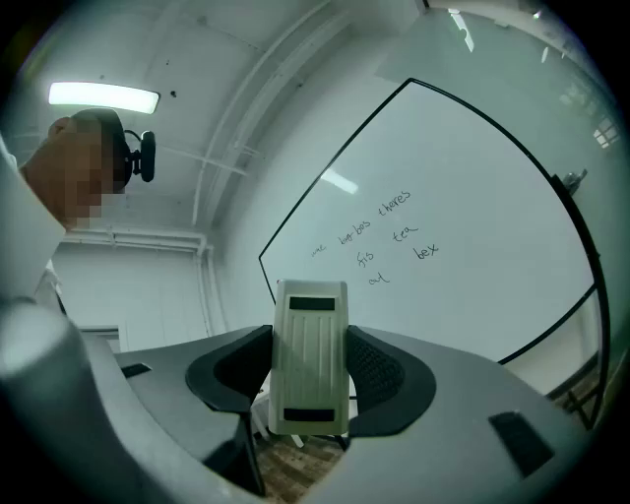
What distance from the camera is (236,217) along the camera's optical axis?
6.453ft

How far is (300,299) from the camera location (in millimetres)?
94

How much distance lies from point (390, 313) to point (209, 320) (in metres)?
2.074

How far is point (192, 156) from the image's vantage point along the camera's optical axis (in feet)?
3.627

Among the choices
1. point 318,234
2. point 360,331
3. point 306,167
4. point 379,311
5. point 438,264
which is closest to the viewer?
point 360,331

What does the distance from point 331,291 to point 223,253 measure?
8.619 ft

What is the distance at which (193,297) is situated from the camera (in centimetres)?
158.2

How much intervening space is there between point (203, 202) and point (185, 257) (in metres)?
0.896

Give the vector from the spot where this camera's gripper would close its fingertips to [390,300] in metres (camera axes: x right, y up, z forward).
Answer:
(0.242, -0.099, 0.311)

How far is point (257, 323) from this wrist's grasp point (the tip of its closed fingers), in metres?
1.703

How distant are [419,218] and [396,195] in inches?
3.94

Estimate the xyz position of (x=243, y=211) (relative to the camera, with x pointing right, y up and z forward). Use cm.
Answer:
(-93.9, 54.0, 183.8)

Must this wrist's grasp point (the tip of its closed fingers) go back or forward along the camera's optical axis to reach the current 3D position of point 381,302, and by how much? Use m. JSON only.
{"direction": "forward", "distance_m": 0.329}

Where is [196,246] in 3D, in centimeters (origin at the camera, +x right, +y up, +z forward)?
(-168.9, 7.3, 181.1)

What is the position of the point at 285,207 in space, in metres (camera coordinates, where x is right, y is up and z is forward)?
(-0.253, 0.399, 1.290)

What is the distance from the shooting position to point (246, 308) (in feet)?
5.494

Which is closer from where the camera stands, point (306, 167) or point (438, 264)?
point (438, 264)

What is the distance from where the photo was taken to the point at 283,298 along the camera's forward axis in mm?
94

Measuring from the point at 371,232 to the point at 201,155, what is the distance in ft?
7.790

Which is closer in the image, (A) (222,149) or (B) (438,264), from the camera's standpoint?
(B) (438,264)

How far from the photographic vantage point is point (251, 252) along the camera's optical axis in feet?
5.329

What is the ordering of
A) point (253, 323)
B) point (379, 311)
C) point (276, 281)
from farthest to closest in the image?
point (253, 323), point (276, 281), point (379, 311)

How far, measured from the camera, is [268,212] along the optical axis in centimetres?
145.8

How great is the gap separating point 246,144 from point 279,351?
252.2cm

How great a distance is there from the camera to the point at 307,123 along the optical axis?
122.2 cm

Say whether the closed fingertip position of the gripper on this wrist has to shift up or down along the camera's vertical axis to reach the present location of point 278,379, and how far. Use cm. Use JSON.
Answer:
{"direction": "down", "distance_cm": 2.9}
